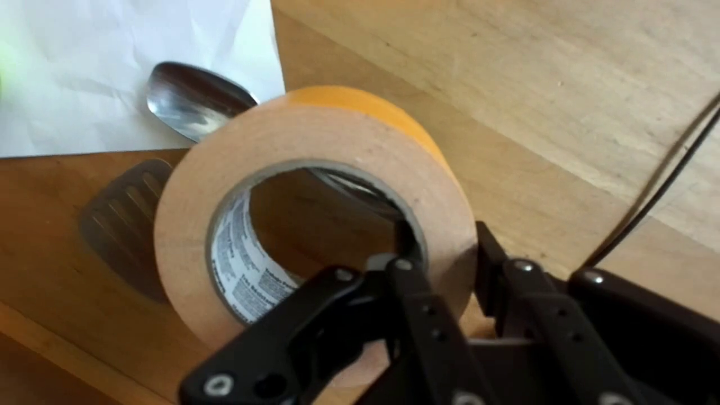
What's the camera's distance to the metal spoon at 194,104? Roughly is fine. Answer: 0.21 meters
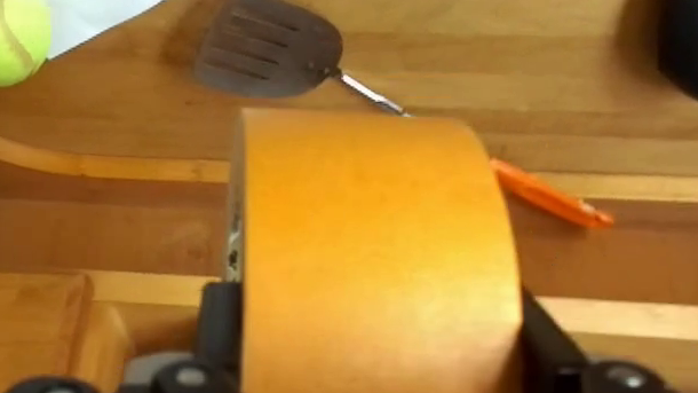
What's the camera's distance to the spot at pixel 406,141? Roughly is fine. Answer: 0.17 meters
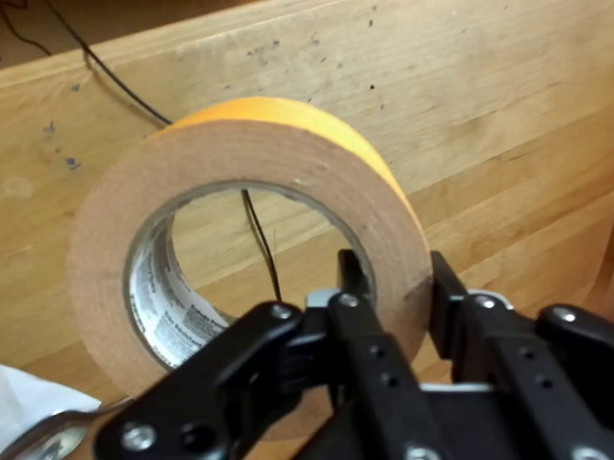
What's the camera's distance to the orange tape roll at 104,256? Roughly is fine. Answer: 0.14 meters
